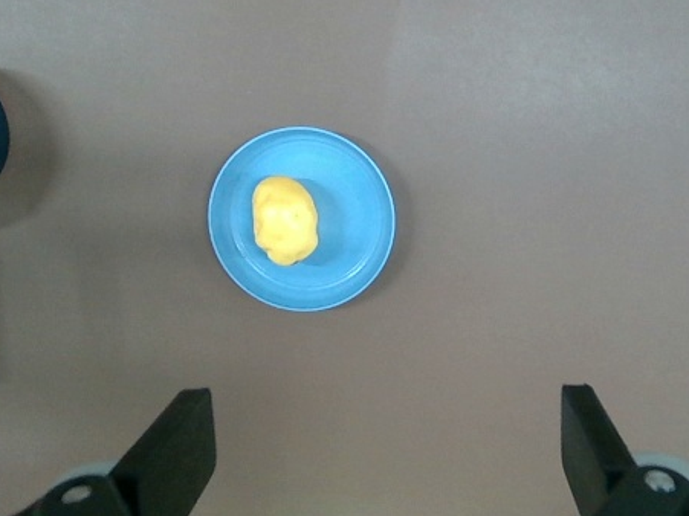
Question: What distance lies between the yellow potato and the tips of the gripper? I need it in inches.
Answer: About 17.4 inches

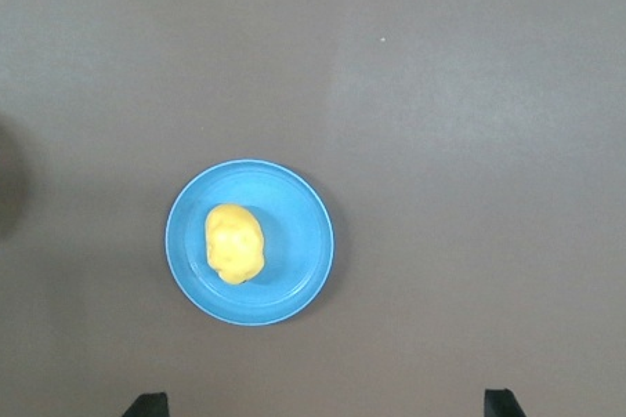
Question: What distance lies between the yellow potato and the tips of the gripper? I need it in inches.
Answer: About 17.5 inches

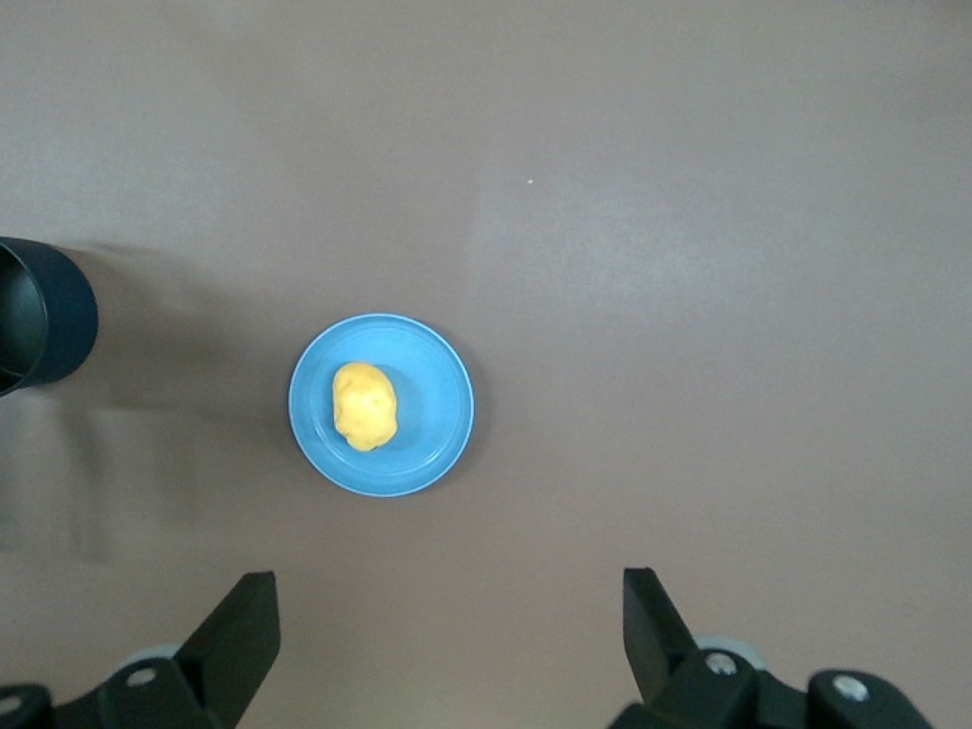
Question: What distance lies between the yellow potato and the tips of the gripper? I need it in inches.
Answer: About 17.3 inches

